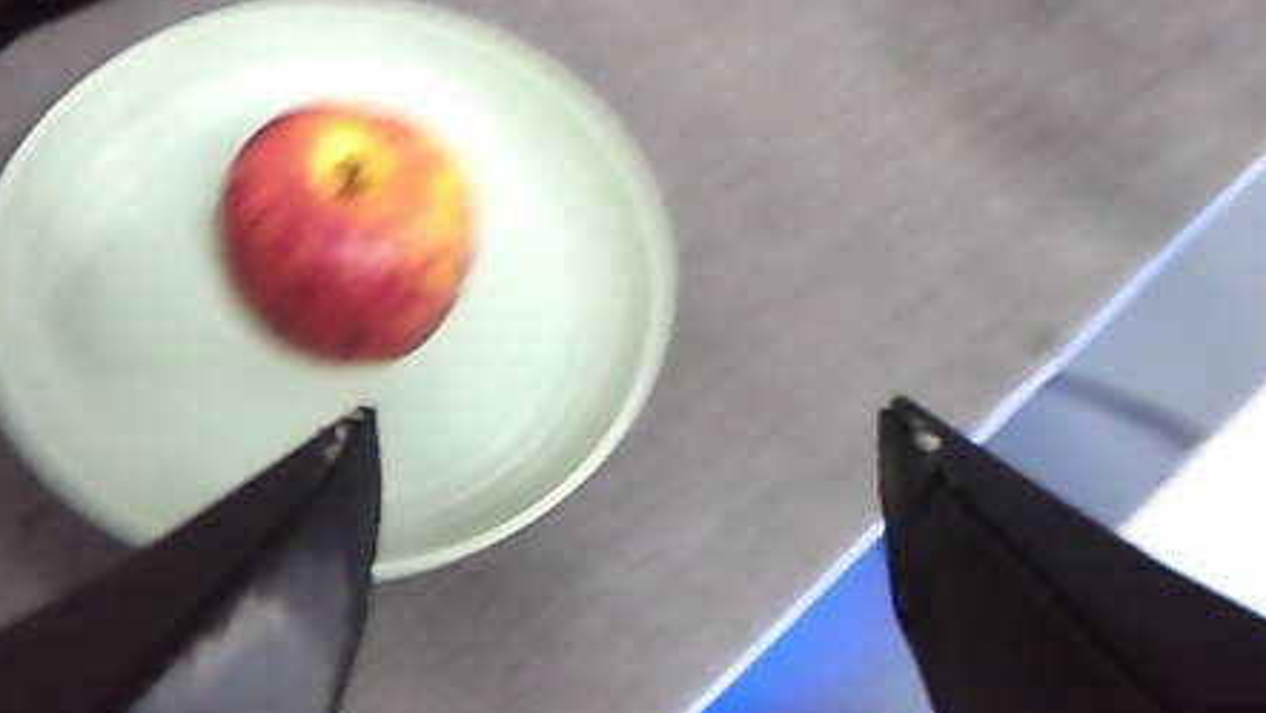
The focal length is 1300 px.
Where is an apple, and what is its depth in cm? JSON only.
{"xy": [348, 233], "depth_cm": 34.9}
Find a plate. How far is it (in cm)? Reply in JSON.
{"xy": [93, 353], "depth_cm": 38.1}
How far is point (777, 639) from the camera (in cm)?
37.9
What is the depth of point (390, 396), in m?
0.389
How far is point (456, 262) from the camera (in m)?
0.373
